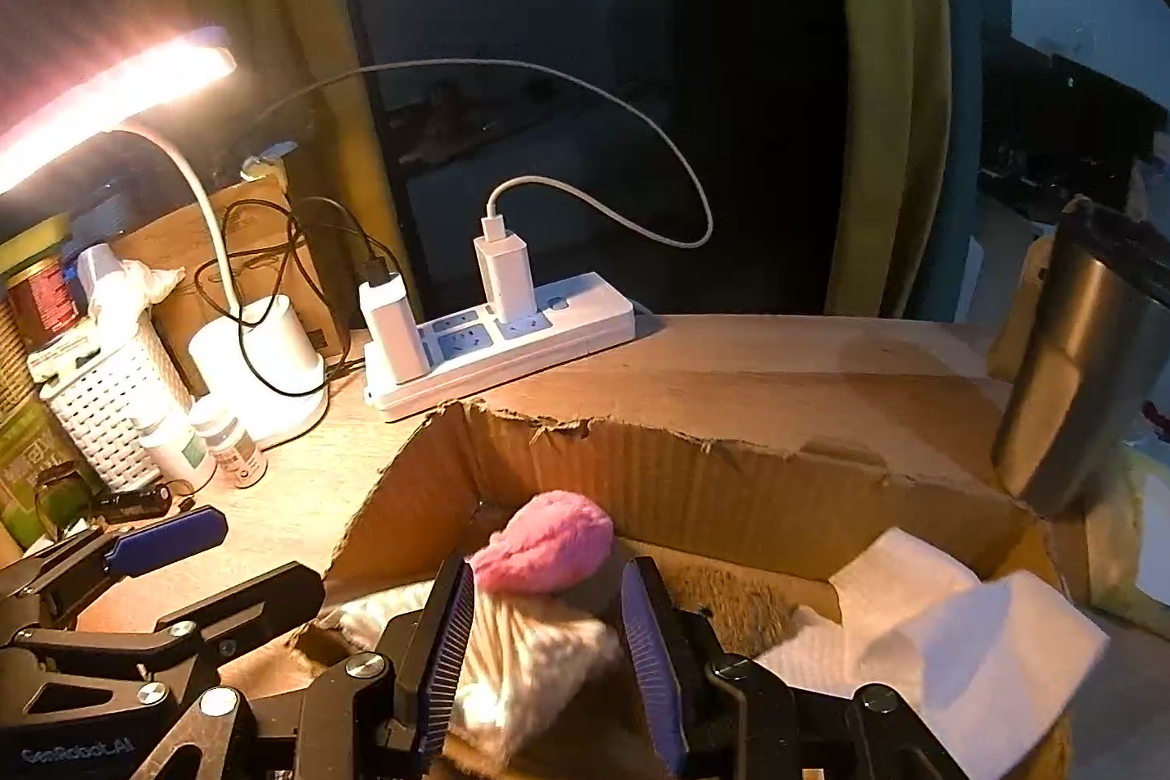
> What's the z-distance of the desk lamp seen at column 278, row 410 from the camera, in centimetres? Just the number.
33
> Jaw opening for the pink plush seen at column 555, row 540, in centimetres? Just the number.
4
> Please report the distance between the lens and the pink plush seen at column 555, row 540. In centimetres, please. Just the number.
16
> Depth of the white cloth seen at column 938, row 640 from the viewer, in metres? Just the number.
0.11
